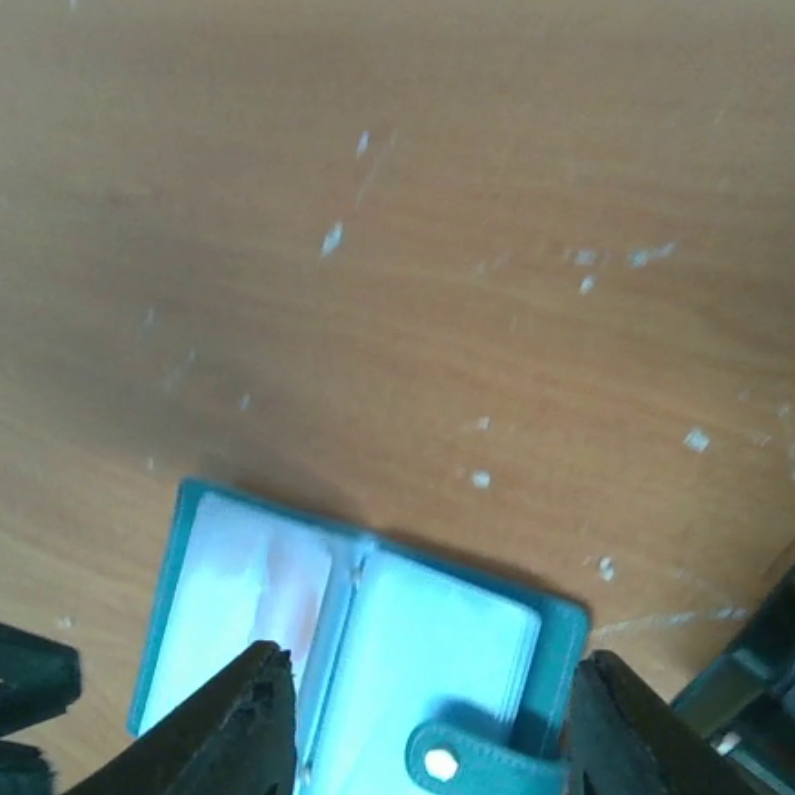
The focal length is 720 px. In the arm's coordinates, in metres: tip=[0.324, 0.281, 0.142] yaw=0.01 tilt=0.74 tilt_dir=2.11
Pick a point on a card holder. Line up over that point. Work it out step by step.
Card holder: pixel (435, 664)
Spot straight below the gripper: (626, 597)
Offset right in the picture ≈ -0.056 m
Offset up in the picture ≈ -0.020 m
Picture right, in the arm's axes = (cos(yaw), sin(yaw)) = (cos(0.01), sin(0.01)) = (1.000, 0.010)
Picture up, in the arm's axes = (-sin(yaw), cos(yaw)) = (-0.010, 1.000)
Move = offset right × picture right + offset up × picture up = -0.056 × (1.000, 0.010) + (-0.020) × (-0.010, 1.000) = (-0.056, -0.021) m
New position = tip + move = (0.324, 0.281) + (-0.056, -0.021) = (0.268, 0.260) m
Distance to move = √((-0.056)² + (-0.021)²) = 0.060 m
Lined up before moving (within 0.02 m)? 0.060 ≥ 0.02, so no
